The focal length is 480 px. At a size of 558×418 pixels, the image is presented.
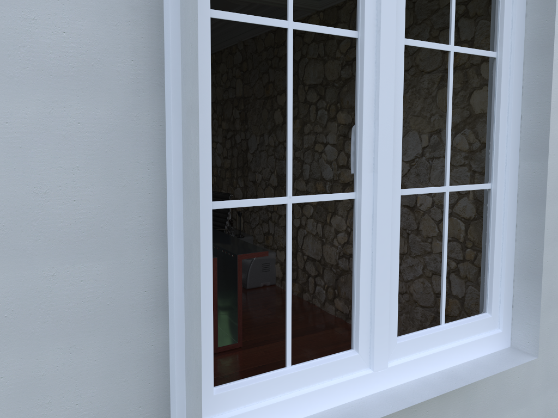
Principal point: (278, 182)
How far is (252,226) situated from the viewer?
5.78 meters

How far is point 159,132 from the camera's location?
141cm

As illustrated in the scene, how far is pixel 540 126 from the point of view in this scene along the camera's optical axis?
1982mm

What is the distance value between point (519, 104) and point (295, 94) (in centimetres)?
296

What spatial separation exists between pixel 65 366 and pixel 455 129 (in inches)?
106

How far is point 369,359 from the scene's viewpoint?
174 centimetres

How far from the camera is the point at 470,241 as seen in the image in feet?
10.2

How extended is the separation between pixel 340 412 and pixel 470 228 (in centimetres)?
187

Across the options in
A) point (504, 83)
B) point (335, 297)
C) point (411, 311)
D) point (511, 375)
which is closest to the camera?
point (504, 83)

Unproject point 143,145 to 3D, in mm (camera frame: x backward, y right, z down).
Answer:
(-1390, -390, -105)

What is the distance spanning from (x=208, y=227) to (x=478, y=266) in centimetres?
227

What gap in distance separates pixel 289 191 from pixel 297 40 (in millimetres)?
3528

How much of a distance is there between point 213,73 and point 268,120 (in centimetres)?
171

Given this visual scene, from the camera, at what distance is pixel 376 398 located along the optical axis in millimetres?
1710

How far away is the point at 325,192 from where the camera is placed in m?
4.47

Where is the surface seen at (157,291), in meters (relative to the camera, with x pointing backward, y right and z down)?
(-1.44, -0.36, 0.33)

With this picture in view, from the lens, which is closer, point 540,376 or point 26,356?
point 26,356

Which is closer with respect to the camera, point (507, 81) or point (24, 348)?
point (24, 348)

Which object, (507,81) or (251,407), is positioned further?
(507,81)

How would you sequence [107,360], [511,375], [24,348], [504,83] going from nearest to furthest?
[24,348]
[107,360]
[504,83]
[511,375]

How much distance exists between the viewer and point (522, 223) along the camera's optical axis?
2066mm

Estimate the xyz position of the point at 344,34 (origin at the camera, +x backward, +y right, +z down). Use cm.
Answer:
(-160, 22, -49)

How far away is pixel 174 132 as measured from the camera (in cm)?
129
